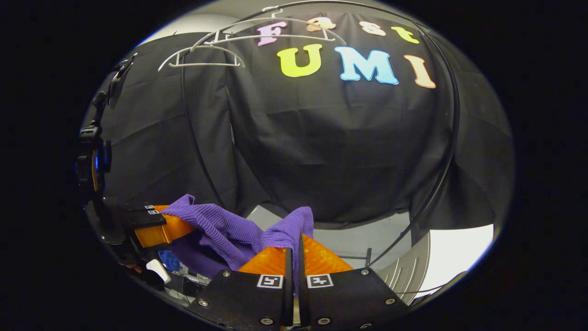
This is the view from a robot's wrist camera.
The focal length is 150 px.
<question>Work out whether the spot at (368, 218) or the spot at (367, 156) is the more distant one.</question>
<answer>The spot at (368, 218).</answer>
<question>How far away from the viewer does the spot at (369, 207) sit? Give it in cm.</question>
<answer>87.2 cm.</answer>
<question>Order the spot at (388, 184) and the spot at (312, 255) by distance to the camera: which is closest?</question>
<answer>The spot at (312, 255).</answer>
<question>Estimate how far from the lens the spot at (384, 139) is. Give it in cm.</question>
<answer>63.3 cm.</answer>
<question>From this vantage point, how far off is the spot at (198, 78)? Give it in cm.</question>
<answer>65.1 cm.</answer>
